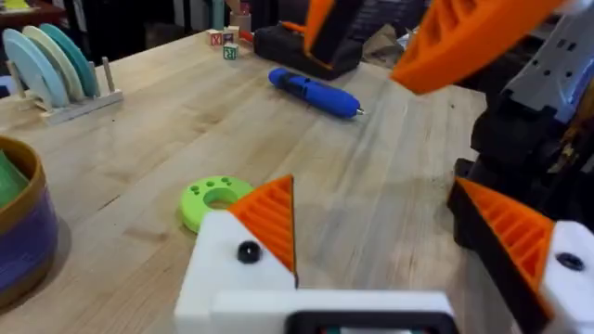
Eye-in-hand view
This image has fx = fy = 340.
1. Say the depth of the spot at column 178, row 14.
approx. 2.608m
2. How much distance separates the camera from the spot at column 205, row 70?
approx. 0.738m
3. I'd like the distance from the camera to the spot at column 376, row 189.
approx. 0.471m
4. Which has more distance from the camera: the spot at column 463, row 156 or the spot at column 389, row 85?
the spot at column 389, row 85
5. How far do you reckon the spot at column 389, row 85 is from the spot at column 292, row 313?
approx. 0.788m
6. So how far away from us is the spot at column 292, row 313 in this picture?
approx. 0.100m
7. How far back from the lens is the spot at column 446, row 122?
approx. 0.683m
